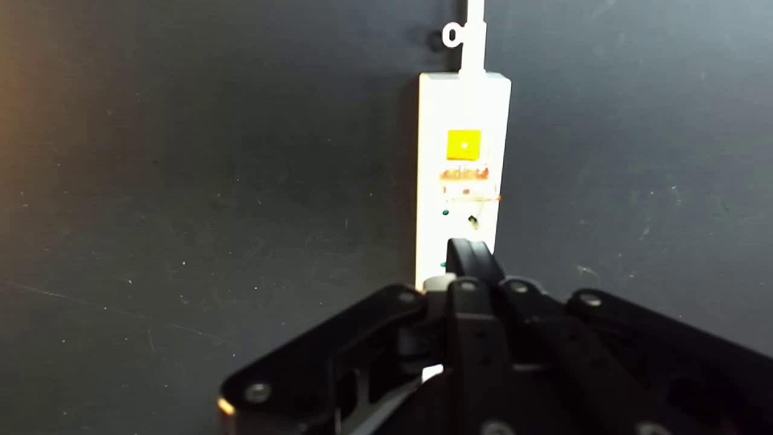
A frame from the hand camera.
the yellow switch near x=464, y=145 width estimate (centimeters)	2.1
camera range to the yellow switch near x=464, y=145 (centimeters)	28.7
